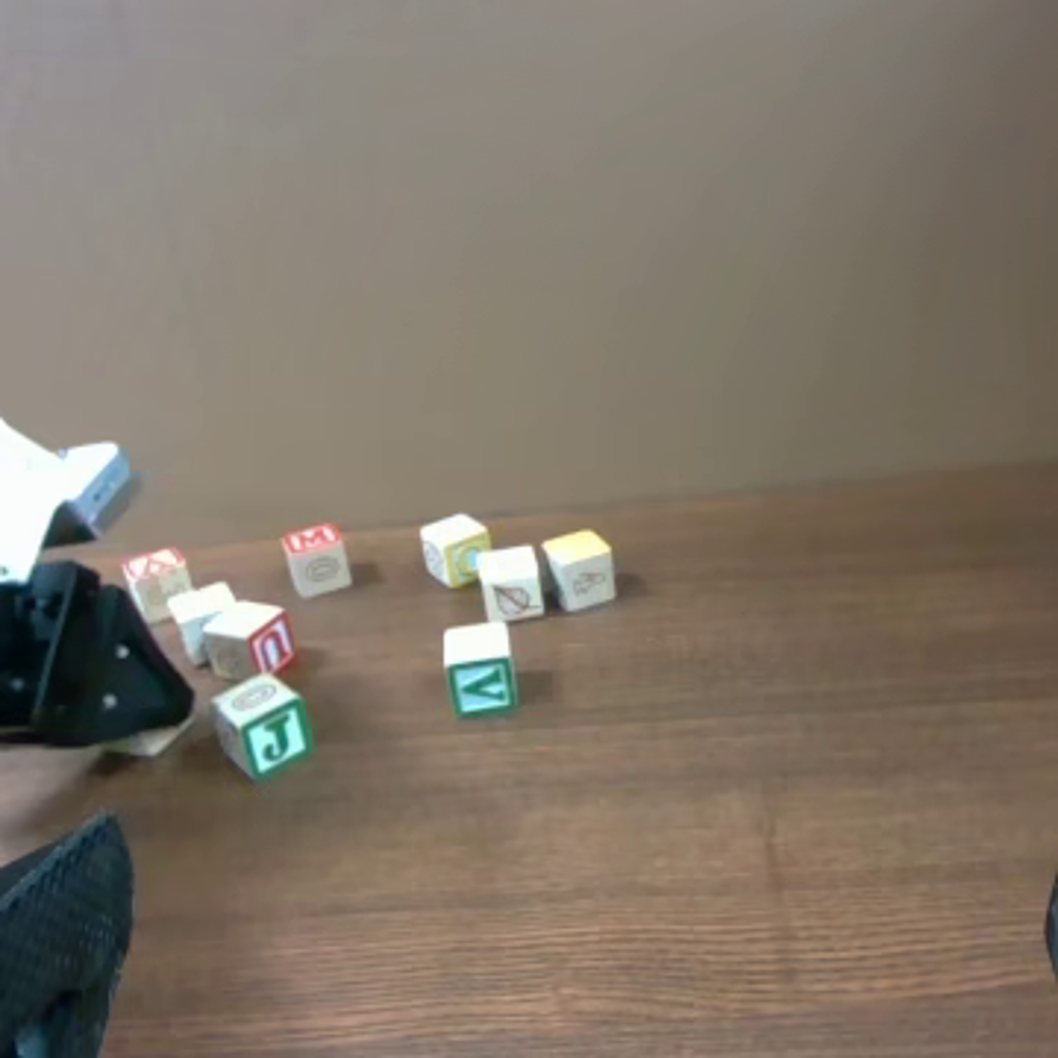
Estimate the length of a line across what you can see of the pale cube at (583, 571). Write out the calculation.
Physical size ≈ 3.8 cm
Edge pixels: (572, 536), (594, 603)
Size in the image = sqrt((594 - 572)^2 + (603 - 536)^2) = 71 px
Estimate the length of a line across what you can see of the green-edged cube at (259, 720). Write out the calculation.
Physical size ≈ 4.2 cm
Edge pixels: (241, 683), (283, 767)
Size in the image = sqrt((283 - 241)^2 + (767 - 683)^2) = 94 px
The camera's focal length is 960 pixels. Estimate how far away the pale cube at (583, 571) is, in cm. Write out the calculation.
Depth = focal length * physical size / size in the image = 960 * 3.8 / 71 = 51.4 cm
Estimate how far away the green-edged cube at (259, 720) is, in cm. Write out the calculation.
Depth = focal length * physical size / size in the image = 960 * 4.2 / 94 = 42.9 cm
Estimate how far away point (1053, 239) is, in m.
0.581
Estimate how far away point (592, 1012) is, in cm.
29.4
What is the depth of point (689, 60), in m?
0.530
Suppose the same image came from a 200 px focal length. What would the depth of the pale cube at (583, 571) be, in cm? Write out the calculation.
Depth = focal length * physical size / size in the image = 200 * 3.8 / 71 = 10.7 cm
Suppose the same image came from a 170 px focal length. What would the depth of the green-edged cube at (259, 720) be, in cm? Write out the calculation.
Depth = focal length * physical size / size in the image = 170 * 4.2 / 94 = 7.6 cm
